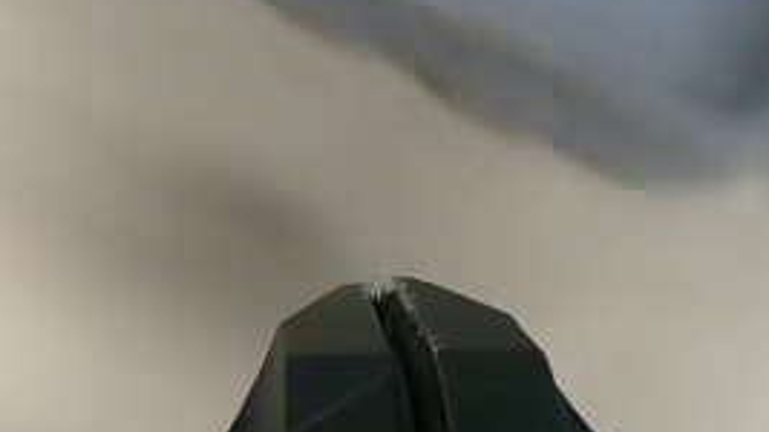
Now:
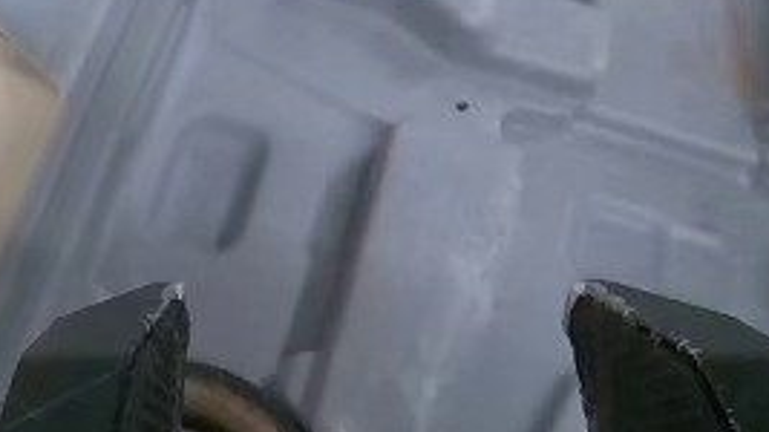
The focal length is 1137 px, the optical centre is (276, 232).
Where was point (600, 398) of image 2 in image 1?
on the gripper
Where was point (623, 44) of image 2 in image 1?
out of view
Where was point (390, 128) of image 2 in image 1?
out of view
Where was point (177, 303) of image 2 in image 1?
on the gripper
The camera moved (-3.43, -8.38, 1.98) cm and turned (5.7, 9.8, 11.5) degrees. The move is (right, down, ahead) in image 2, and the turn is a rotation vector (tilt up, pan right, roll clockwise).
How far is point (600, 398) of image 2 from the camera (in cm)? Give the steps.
Same point in image 1: it moves with the camera, so can't triangulate
Depth ≈ 8.9 cm
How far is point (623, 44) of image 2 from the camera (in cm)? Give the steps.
Same point in image 1: out of view, so can't triangulate
Depth ≈ 18.2 cm
